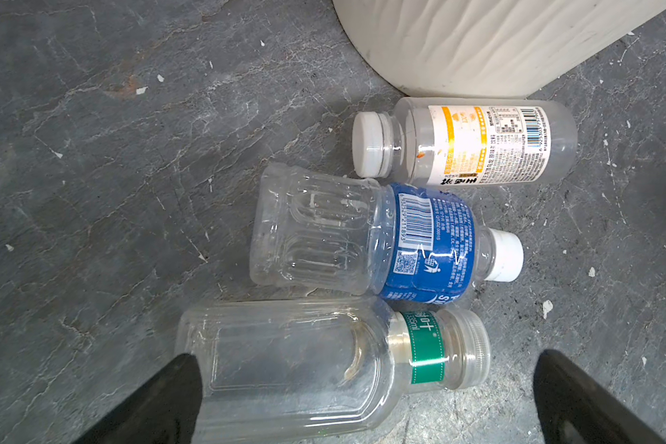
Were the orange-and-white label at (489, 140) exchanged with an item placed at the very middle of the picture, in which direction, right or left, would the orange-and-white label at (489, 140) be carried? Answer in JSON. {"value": "left"}
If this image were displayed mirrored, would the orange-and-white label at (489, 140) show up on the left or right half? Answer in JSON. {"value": "left"}
